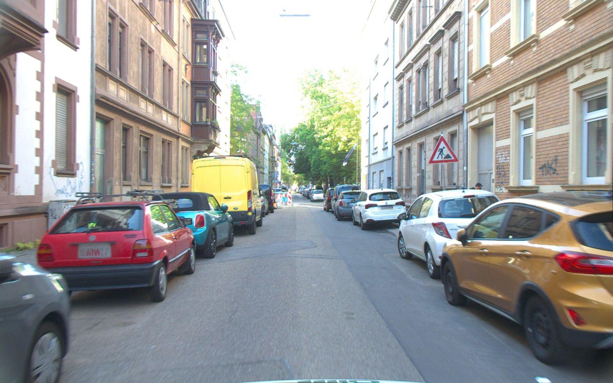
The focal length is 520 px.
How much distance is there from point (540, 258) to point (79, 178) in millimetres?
12972

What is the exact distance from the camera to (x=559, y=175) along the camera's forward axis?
11.8m

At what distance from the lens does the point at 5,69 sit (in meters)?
10.4

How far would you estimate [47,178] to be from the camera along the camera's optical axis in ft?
41.2

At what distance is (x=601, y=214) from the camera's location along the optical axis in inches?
177

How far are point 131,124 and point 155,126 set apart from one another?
2.81 meters

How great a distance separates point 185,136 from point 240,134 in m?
30.4

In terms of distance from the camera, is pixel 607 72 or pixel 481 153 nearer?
pixel 607 72

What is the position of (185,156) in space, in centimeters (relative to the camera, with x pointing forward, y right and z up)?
(2842, -692, 169)

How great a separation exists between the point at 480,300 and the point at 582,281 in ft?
6.81

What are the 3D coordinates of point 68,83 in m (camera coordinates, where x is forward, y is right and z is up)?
(13.72, -6.47, 2.66)

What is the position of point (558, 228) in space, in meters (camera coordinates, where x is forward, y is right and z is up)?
(4.78, 2.29, -0.35)

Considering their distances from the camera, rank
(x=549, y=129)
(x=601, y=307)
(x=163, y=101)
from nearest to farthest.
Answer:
(x=601, y=307) < (x=549, y=129) < (x=163, y=101)

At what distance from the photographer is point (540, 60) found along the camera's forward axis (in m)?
12.8

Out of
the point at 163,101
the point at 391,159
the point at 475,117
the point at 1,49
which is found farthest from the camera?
the point at 391,159

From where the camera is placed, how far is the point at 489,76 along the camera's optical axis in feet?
52.7

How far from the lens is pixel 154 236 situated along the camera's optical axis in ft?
22.3

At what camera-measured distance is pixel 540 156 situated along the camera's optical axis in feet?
41.8

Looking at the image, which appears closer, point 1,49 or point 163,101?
point 1,49

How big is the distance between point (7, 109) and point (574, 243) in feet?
35.3

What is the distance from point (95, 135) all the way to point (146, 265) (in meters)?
10.1

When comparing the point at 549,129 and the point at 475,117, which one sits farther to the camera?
the point at 475,117

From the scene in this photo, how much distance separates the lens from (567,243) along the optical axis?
4.59m
